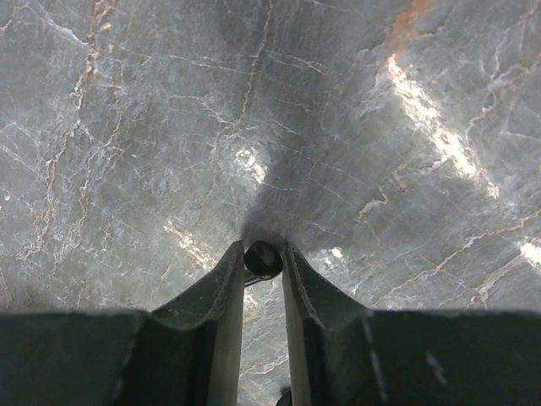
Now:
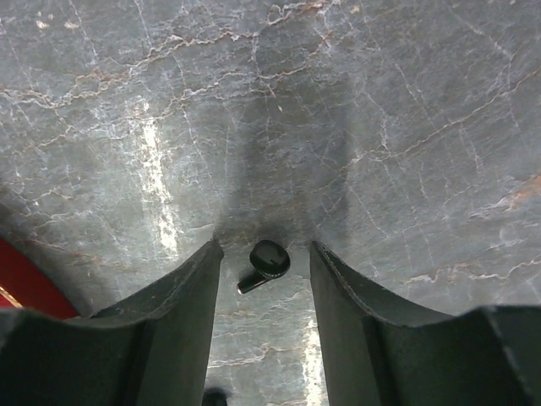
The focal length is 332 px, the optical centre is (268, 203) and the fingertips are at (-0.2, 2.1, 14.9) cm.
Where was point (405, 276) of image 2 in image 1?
[351, 214]
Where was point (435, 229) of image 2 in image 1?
[338, 154]
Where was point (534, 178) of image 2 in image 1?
[390, 29]
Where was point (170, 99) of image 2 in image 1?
[78, 201]
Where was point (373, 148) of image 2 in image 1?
[217, 130]
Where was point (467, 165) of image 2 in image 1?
[308, 77]
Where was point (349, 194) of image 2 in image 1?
[235, 179]
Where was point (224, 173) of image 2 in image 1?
[146, 225]
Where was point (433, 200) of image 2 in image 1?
[309, 132]
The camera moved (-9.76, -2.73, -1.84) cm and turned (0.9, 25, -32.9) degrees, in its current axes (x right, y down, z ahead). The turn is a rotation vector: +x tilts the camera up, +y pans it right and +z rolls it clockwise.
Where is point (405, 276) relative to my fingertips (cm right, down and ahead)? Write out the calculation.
In image 1: (351, 214)
Lens distortion: small
Without the rotation = (351, 214) rotated by (-0.9, -25, 32.9) degrees = (191, 221)
Disparity in x = 191 - 405 = -214 px
Pixels from centre = 191 - 268 = -77 px
Depth = (focal length × move right - pixels from centre × move ahead) / disparity = (332 × (-9.76) - (-77) × (-1.84)) / (-214) = (-3240.32 - 141.68) / (-214) = -3382 / (-214) = 15.8 cm
Right of the camera = (x - centre x) × depth / focal length = (405 - 268) × 15.8 / 332 = 6.5 cm
Down from the camera = (y - centre y) × depth / focal length = (276 - 203) × 15.8 / 332 = 3.5 cm
Offset = (right, down, depth) - fingertips = (6.5, 3.5, 15.8) - (-0.2, 2.1, 14.9) = (6.7, 1.4, 0.9) cm
Between the fingers? no
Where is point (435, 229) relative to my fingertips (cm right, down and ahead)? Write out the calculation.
In image 1: (338, 154)
Lens distortion: small
Without the rotation = (338, 154) rotated by (-0.9, -25, 32.9) degrees = (213, 164)
Disparity in x = 213 - 435 = -222 px
Pixels from centre = 213 - 268 = -55 px
Depth = (focal length × move right - pixels from centre × move ahead) / disparity = (332 × (-9.76) - (-55) × (-1.84)) / (-222) = (-3240.32 - 101.2) / (-222) = -3341.52 / (-222) = 15.1 cm
Right of the camera = (x - centre x) × depth / focal length = (435 - 268) × 15.1 / 332 = 7.6 cm
Down from the camera = (y - centre y) × depth / focal length = (229 - 203) × 15.1 / 332 = 1.2 cm
Offset = (right, down, depth) - fingertips = (7.6, 1.2, 15.1) - (-0.2, 2.1, 14.9) = (7.8, -0.9, 0.2) cm
Between the fingers? no
